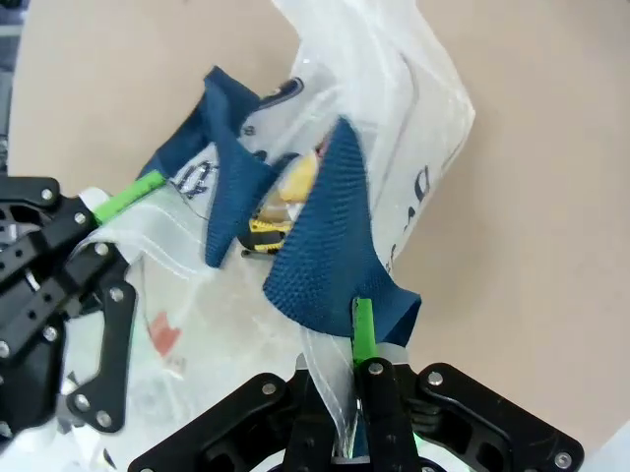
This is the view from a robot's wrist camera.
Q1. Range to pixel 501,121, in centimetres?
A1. 30 centimetres.

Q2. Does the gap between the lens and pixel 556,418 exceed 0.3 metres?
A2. Yep.

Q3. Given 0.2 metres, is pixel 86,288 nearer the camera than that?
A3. Yep.

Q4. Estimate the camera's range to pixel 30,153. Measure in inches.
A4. 18 inches.

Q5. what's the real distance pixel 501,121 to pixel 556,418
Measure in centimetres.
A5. 44 centimetres.

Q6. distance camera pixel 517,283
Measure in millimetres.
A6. 356 millimetres.

